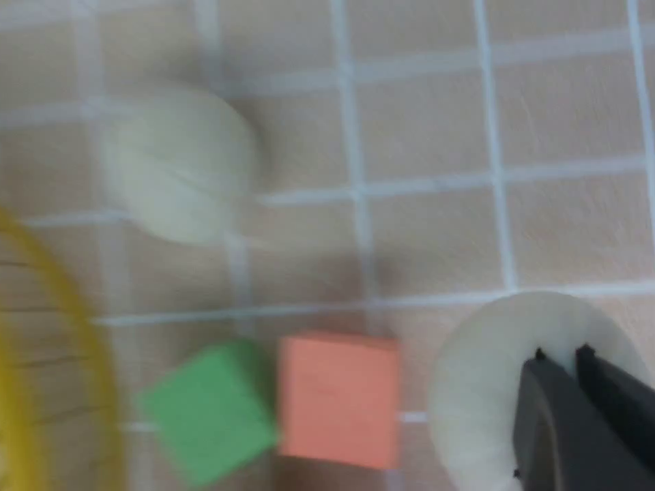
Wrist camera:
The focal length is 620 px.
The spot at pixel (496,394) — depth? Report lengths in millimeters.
111 mm
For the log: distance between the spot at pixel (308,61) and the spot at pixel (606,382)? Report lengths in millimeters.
175 mm
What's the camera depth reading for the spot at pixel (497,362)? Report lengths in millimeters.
112 mm
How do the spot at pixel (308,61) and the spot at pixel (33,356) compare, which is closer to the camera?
the spot at pixel (33,356)
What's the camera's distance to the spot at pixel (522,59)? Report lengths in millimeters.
223 mm
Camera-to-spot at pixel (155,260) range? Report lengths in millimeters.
249 mm
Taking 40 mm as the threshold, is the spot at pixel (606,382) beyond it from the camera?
yep
